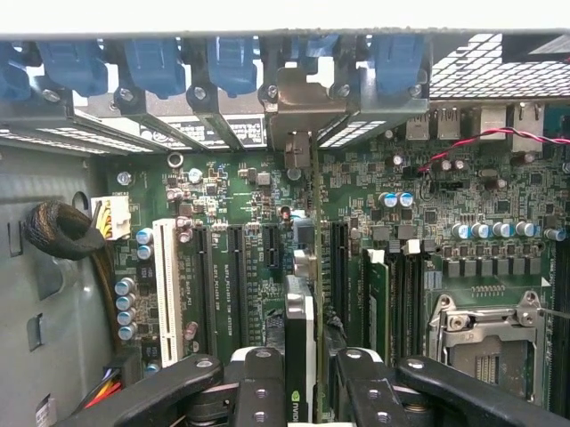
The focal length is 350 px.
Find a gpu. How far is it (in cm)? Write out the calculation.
Pixel: (302, 357)
Edges: (285, 348), (315, 348)
Apparent size = 315 - 285 = 30 px
Real size: about 1.3 cm
Depth = focal length * real size / apparent size = 350 * 1.3 / 30 = 15.2 cm
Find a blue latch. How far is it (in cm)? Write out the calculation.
Pixel: (151, 63)
Edges: (130, 73), (178, 60)
Apparent size = sqrt((178 - 130)^2 + (73 - 60)^2) = 50 px
Real size: about 1.2 cm
Depth = focal length * real size / apparent size = 350 * 1.2 / 50 = 8.4 cm
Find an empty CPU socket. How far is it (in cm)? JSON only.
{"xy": [485, 342], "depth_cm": 22.2}
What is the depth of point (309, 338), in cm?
14.4
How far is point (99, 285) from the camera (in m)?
0.206
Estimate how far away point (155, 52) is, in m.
0.082
